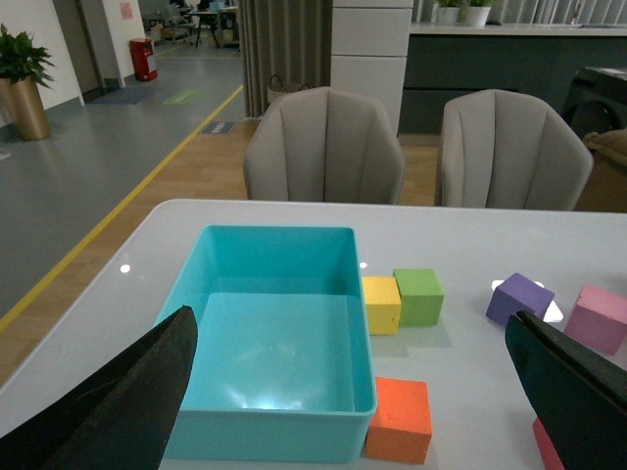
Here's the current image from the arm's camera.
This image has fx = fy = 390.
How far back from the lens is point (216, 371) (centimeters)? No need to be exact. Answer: Around 51 cm.
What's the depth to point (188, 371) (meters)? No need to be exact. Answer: Point (188, 371) sits about 0.10 m away.
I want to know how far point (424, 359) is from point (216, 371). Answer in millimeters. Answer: Best guess: 279 mm.
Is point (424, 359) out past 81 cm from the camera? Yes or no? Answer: No.
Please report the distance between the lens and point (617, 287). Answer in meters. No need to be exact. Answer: About 0.66 m.
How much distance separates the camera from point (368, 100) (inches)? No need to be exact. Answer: Its depth is about 38 in.
